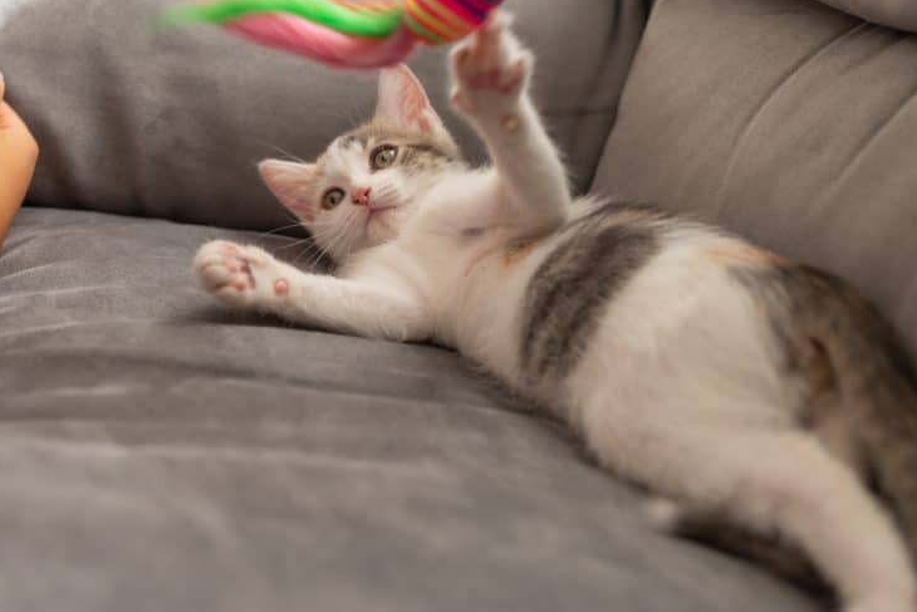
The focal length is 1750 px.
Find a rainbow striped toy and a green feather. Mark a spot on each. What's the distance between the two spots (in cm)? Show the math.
Rainbow striped toy: pixel (378, 23), depth ≈ 76.1 cm
Green feather: pixel (295, 6), depth ≈ 76.5 cm
Gap across the image ≈ 3.7 cm
Depth gap = 76.5 - 76.1 = 0.4 cm
Total distance = sqrt(gap across the image^2 + depth gap^2) = sqrt(3.7^2 + 0.4^2) = 3.7 cm
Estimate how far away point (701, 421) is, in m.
0.691
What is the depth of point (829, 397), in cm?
67.7
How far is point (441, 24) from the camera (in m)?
0.734
